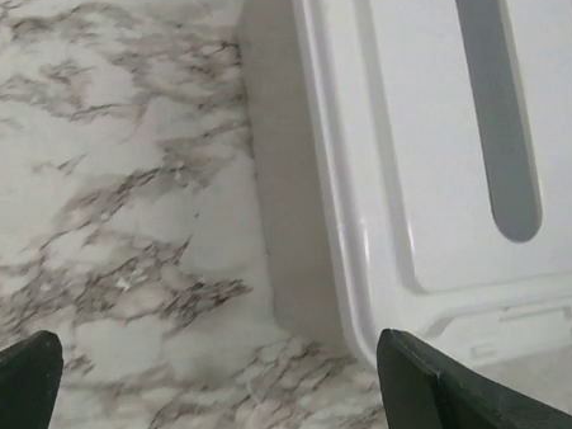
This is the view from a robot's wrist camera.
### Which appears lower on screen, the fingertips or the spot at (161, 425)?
the spot at (161, 425)

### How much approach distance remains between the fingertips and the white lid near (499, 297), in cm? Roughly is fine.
9

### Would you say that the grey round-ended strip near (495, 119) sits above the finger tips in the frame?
yes

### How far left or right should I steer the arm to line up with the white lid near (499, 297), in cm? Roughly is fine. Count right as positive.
+14

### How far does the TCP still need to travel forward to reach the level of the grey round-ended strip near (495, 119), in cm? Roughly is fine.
17

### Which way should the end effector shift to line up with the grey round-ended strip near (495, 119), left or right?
right

